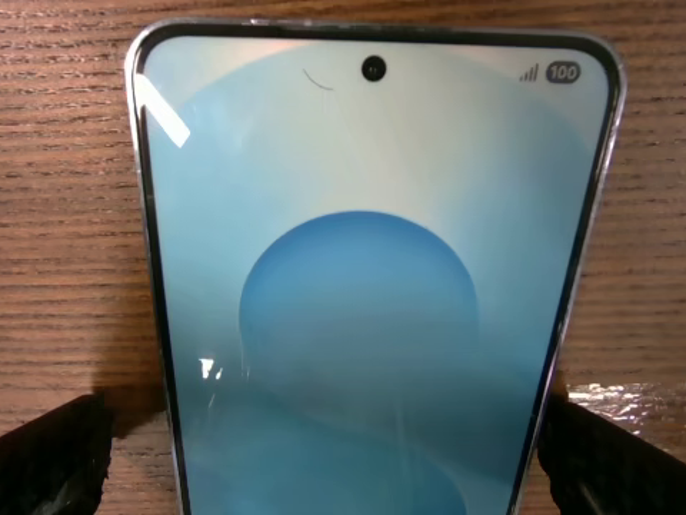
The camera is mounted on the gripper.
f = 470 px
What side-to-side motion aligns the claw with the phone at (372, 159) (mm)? 7 millimeters to the right
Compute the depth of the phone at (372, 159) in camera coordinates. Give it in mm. Approx. 71 millimeters
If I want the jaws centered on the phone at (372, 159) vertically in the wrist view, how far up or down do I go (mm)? 54 millimeters up
